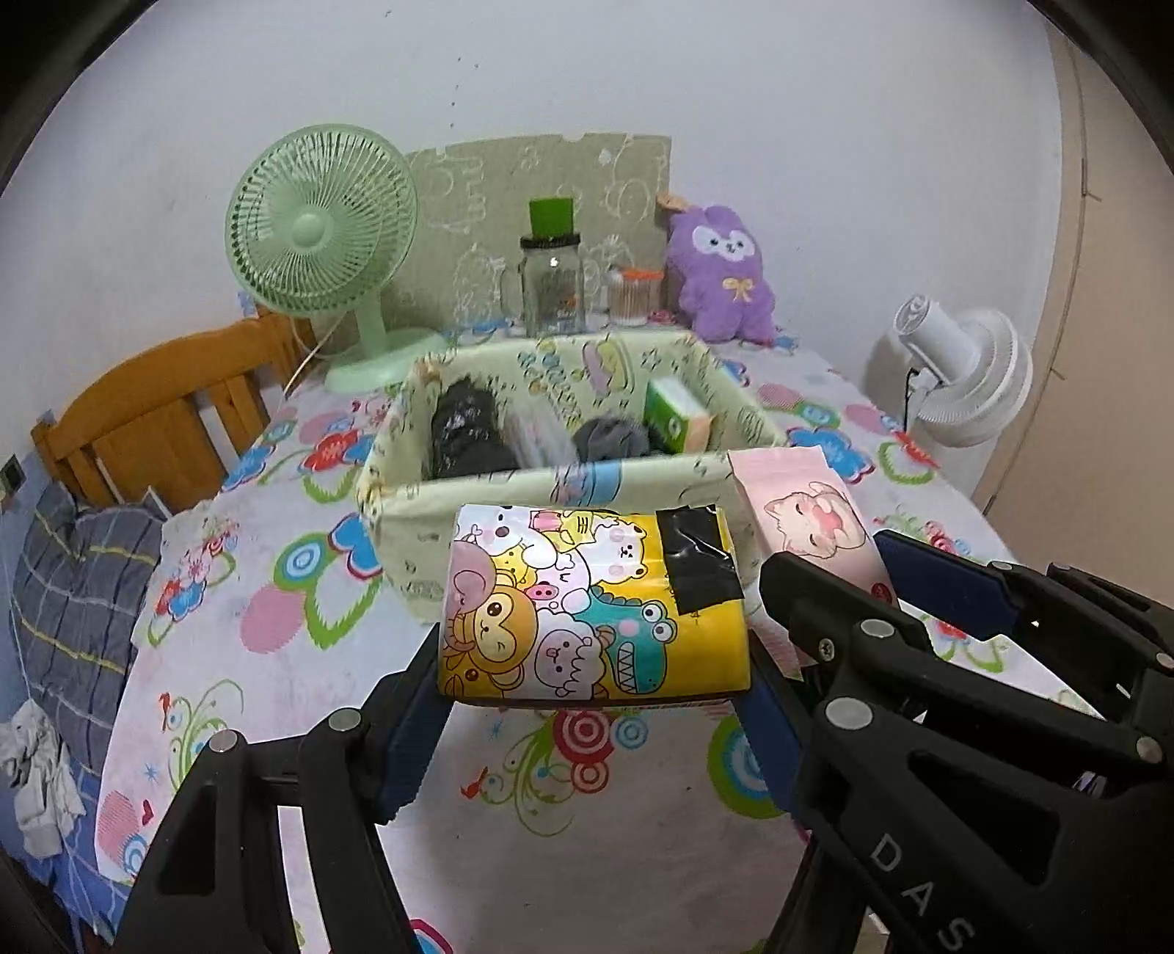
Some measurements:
When the yellow cartoon tissue pack at (564, 607) and the purple plush at (727, 296) are compared by camera distance, the farther is the purple plush.
The longest side of the yellow cartoon tissue pack at (564, 607) is approximately 72 mm.
